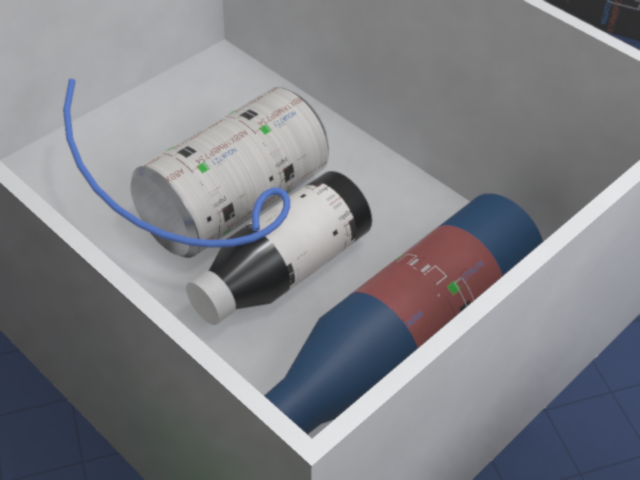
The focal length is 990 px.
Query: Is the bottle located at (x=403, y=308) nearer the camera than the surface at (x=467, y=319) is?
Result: No
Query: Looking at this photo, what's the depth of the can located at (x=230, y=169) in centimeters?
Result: 61.3 centimetres or so.
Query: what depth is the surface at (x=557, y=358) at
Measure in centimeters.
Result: About 53.1 centimetres from the camera.
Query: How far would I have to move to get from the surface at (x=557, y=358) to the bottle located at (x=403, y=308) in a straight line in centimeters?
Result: approx 8.7 centimetres
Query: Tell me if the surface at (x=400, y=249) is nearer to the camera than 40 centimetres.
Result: No
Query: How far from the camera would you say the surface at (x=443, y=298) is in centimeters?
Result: Roughly 55.3 centimetres.
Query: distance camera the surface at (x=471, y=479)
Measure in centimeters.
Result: Roughly 54.0 centimetres from the viewpoint.
